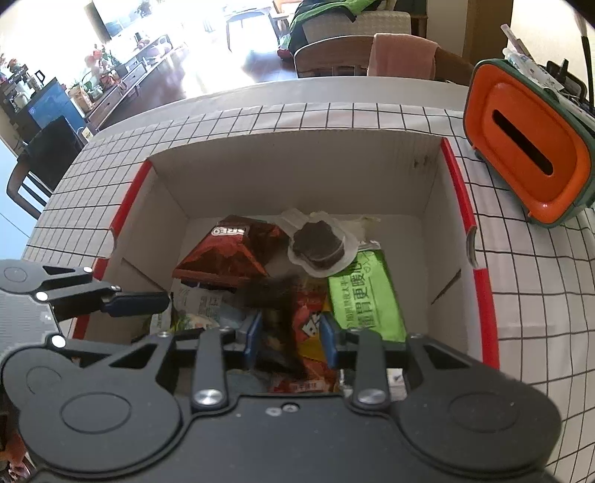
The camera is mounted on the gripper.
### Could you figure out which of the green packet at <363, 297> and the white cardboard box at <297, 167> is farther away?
The white cardboard box sits farther back.

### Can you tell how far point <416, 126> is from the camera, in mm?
Looks like 347 mm.

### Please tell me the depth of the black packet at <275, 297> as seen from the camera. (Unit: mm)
It's 214 mm away.

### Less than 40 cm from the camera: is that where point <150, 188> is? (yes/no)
yes

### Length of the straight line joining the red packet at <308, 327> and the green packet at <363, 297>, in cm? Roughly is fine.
Best guess: 6 cm.

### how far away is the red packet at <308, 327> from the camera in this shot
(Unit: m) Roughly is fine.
Roughly 0.21 m from the viewpoint.

